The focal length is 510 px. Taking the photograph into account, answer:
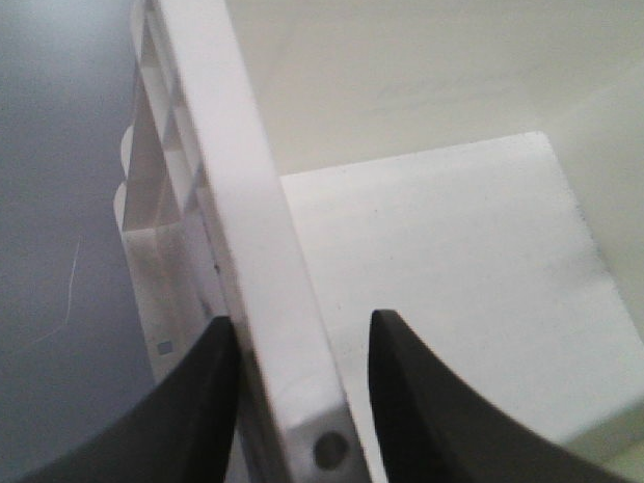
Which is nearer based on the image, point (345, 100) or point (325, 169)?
point (345, 100)

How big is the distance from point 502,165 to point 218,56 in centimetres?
37.1

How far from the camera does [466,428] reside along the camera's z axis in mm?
73

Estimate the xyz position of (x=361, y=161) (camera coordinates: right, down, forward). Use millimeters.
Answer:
(29, -59, 378)

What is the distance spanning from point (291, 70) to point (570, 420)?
0.323 m

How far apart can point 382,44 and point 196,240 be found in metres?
0.144

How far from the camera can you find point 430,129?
36.3 cm

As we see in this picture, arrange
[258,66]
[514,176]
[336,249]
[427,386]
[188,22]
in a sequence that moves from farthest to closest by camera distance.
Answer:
[514,176] > [336,249] > [258,66] > [188,22] > [427,386]

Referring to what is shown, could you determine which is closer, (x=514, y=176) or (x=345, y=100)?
(x=345, y=100)

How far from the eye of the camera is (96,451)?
0.068m

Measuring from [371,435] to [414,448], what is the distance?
0.253 m

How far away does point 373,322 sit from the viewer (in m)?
0.118

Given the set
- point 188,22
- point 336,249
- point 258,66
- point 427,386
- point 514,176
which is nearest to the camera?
point 427,386

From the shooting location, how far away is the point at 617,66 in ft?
1.193

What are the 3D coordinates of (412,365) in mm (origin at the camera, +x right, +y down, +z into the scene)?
(16, 22, 92)

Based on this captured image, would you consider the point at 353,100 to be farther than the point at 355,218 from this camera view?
No

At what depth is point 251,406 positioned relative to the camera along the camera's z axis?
79mm

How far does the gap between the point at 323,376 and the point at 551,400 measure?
343 mm

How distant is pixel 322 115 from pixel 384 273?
0.125 m

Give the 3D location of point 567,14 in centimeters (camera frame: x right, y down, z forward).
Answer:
(13.7, -12.7, 28.7)

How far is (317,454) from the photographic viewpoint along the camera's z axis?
8.9 cm

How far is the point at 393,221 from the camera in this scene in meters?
0.375

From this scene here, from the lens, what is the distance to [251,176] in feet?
0.339
